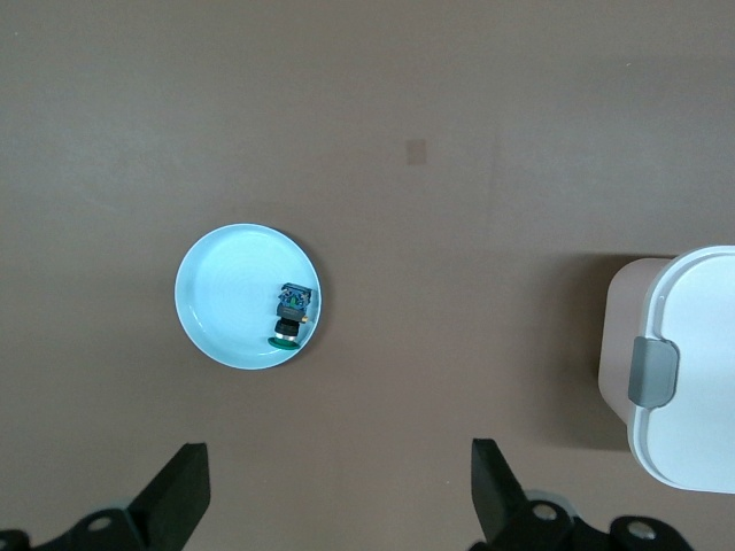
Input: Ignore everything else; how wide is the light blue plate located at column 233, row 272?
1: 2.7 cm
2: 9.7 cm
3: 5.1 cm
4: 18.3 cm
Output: 4
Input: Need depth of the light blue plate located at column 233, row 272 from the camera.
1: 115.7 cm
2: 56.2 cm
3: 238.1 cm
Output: 2
